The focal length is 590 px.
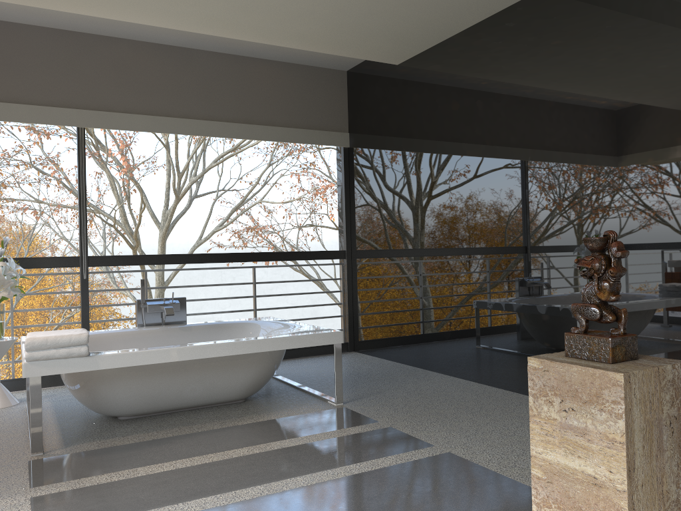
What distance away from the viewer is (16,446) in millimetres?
3318

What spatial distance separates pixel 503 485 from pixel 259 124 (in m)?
4.24

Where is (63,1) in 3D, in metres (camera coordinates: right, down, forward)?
(-1.86, -1.67, 3.97)

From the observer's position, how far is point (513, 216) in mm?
4249

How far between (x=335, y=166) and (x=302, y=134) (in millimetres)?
2643

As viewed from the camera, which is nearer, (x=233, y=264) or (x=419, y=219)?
(x=419, y=219)

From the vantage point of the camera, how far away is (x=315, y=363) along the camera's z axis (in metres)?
5.65

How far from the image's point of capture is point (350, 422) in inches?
142

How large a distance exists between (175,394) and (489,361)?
2301 mm

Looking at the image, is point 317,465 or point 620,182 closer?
point 317,465

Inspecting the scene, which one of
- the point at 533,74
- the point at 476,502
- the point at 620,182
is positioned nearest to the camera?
the point at 476,502

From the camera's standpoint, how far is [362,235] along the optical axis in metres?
6.09

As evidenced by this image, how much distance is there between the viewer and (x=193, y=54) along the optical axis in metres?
5.52

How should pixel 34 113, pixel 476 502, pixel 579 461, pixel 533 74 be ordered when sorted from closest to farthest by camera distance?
1. pixel 579 461
2. pixel 476 502
3. pixel 533 74
4. pixel 34 113

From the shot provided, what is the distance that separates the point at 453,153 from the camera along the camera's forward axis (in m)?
4.82

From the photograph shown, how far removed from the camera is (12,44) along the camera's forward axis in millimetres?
4799

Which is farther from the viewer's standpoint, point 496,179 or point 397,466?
point 496,179

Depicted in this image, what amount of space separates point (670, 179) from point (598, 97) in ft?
2.32

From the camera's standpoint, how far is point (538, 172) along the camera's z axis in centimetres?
404

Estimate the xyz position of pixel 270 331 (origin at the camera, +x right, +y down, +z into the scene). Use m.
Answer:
(-0.56, 0.65, 4.71)

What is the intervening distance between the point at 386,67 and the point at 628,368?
457 cm

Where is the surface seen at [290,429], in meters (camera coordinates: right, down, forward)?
(-0.30, 1.07, 3.50)

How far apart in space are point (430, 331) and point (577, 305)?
3.40m
